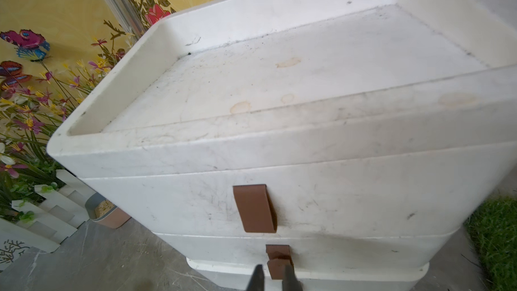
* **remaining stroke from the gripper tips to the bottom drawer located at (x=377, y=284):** 5.8cm
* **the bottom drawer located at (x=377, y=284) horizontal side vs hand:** right
